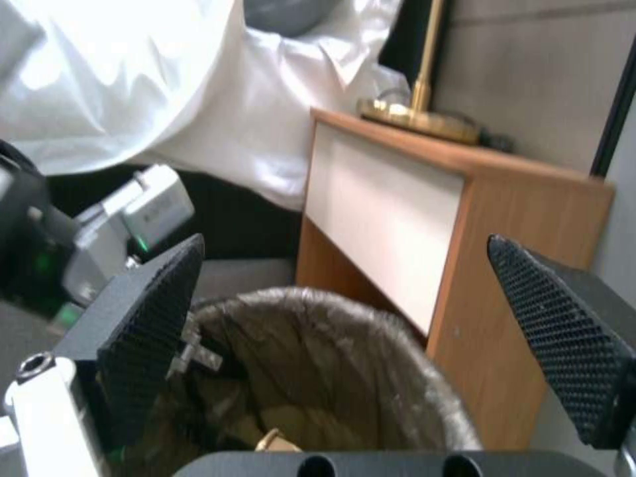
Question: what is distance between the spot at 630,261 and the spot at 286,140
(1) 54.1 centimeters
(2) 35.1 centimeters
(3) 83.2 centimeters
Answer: 1

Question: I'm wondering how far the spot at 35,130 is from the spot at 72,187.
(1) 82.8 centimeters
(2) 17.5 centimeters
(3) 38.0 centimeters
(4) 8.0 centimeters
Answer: 4

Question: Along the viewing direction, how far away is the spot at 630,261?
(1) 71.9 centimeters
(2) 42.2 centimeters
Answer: 2

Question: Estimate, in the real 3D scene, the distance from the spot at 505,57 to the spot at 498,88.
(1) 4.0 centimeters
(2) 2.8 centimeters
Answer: 1

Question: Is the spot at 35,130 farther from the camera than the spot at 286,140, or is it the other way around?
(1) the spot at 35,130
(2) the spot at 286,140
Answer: 2

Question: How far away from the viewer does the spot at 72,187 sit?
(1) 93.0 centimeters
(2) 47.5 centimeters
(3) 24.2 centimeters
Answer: 2

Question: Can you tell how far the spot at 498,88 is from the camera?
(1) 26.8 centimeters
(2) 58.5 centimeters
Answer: 2

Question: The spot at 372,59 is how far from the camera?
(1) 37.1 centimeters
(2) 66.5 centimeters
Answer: 2

